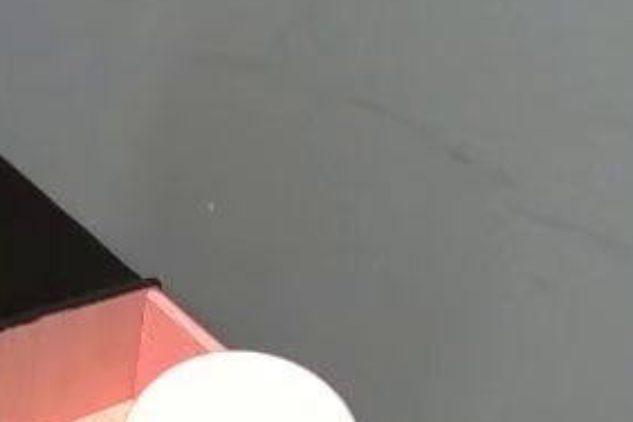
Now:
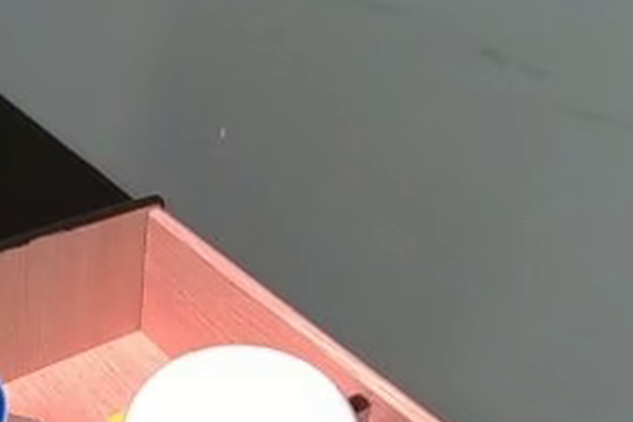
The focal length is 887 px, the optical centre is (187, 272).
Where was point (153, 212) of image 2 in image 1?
[150, 293]
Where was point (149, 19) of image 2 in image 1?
[147, 95]
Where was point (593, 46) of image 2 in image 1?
[554, 160]
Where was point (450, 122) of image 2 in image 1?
[424, 216]
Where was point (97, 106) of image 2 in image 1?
[92, 171]
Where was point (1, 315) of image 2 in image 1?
[8, 384]
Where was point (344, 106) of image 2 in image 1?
[327, 193]
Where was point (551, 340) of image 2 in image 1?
[510, 421]
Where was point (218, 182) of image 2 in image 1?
[206, 253]
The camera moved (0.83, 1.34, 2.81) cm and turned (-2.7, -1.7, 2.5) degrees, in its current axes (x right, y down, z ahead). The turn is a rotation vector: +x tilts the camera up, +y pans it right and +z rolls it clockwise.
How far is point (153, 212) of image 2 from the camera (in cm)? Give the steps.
In image 1: (150, 293)
Lens distortion: small
Corrected for the turn = (150, 293) rotated by (2.7, 1.7, -2.5) degrees = (176, 252)
Parallax in y = 252 - 212 = 40 px
Pixels from centre = 252 - 272 = -20 px
Depth = (focal length * move down - pixels from centre * move ahead) / parallax = (887 * 1.34 - (-20) * 2.81) / 40 = (1188.58 - (-56.2)) / 40 = 1244.78 / 40 = 31.1 cm
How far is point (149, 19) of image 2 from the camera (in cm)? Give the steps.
In image 1: (147, 95)
Lens distortion: small
Corrected for the turn = (147, 95) rotated by (2.7, 1.7, -2.5) degrees = (164, 53)
Parallax in y = 53 - 19 = 34 px
Pixels from centre = 53 - 272 = -219 px
Depth = (focal length * move down - pixels from centre * move ahead) / parallax = (887 * 1.34 - (-219) * 2.81) / 34 = (1188.58 - (-615.39)) / 34 = 1803.97 / 34 = 53.1 cm
